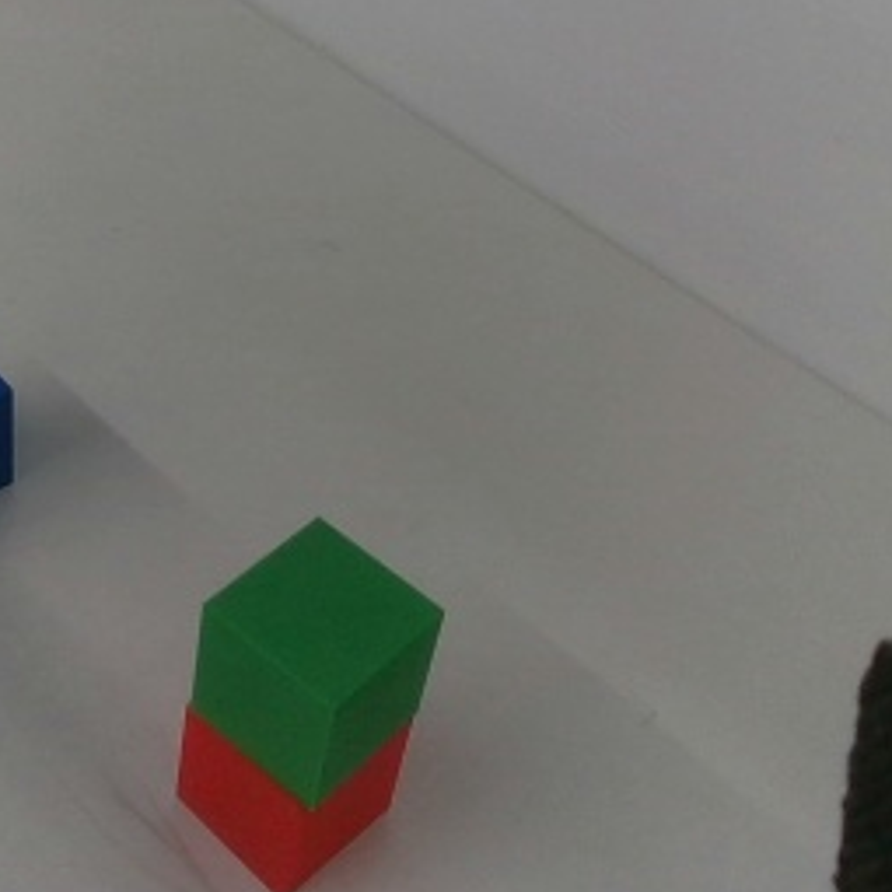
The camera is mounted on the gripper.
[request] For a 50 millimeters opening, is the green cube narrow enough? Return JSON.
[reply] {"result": false}
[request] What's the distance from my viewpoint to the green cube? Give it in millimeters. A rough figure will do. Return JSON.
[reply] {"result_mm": 443}
